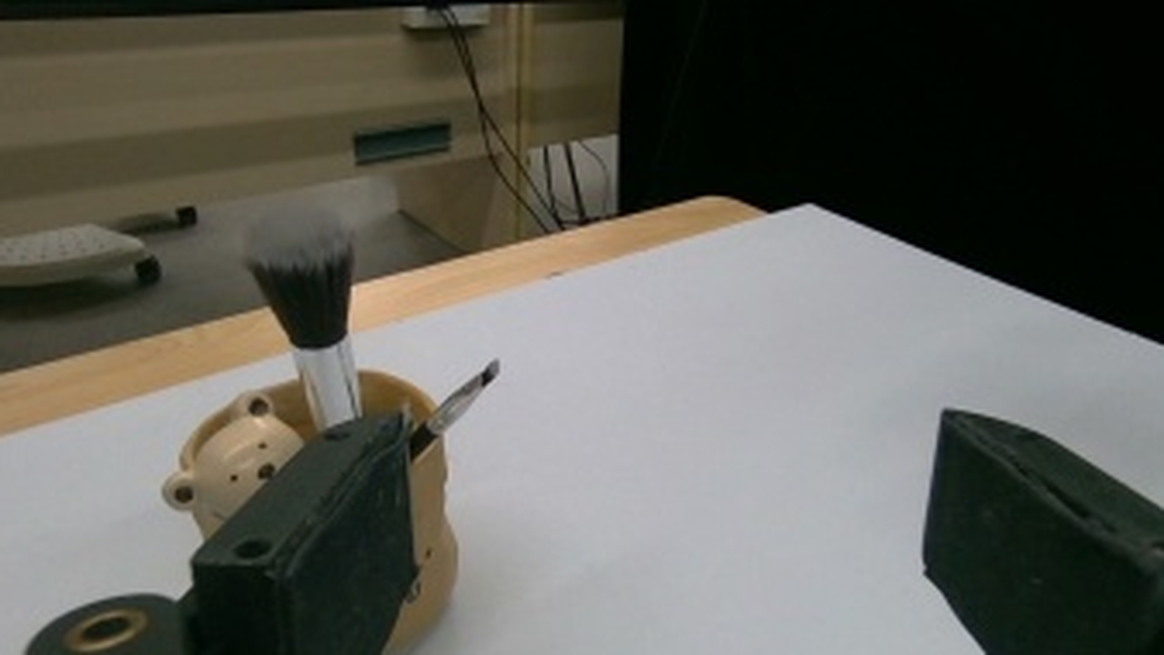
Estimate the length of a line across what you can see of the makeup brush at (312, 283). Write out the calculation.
Real size ≈ 4.8 cm
Opposite edges: (281, 212), (357, 386)
Size in the image = √((357 - 281)² + (386 - 212)²) = 190 px
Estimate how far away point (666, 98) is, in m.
1.481
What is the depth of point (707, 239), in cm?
58.3
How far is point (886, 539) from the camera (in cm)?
32.2
